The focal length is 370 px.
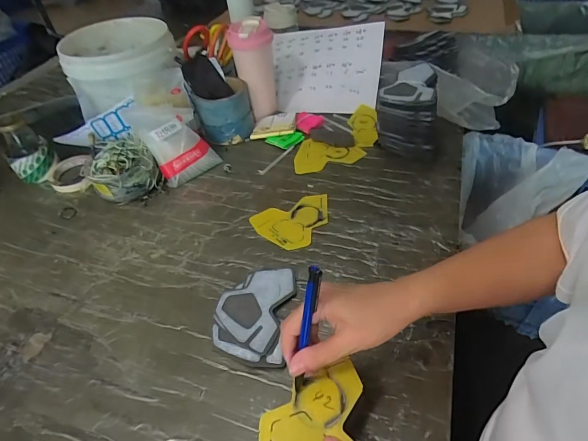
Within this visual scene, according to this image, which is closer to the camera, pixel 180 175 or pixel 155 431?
pixel 155 431

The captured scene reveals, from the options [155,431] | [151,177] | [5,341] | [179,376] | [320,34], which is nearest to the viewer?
[155,431]

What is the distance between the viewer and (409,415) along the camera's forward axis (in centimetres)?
37.8

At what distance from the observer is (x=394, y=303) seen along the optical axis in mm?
334

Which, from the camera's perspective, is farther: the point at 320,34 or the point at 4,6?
the point at 4,6

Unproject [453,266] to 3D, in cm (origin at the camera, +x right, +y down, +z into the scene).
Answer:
(15.6, 4.6, 36.0)

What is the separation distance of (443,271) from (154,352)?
35.5 centimetres

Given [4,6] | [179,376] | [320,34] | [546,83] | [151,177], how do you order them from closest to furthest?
[179,376], [151,177], [320,34], [546,83], [4,6]

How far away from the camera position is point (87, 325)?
494 millimetres

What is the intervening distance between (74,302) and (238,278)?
0.773ft

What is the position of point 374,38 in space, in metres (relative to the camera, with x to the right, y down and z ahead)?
(0.177, -0.401, 0.808)

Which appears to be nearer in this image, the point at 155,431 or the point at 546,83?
the point at 155,431

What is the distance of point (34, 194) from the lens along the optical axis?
695 mm

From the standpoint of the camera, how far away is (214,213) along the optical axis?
24.42 inches

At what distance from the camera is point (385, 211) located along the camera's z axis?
59.0cm

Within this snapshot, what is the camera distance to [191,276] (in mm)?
535

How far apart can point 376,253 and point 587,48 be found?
3.876 ft

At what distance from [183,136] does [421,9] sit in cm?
73.4

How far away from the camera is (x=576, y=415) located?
0.211 m

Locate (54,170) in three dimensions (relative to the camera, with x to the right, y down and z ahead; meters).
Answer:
(-0.466, -0.097, 0.714)

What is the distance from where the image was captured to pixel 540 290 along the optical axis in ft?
1.237

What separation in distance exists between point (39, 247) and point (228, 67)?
1.634 feet

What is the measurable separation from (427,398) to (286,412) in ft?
0.499
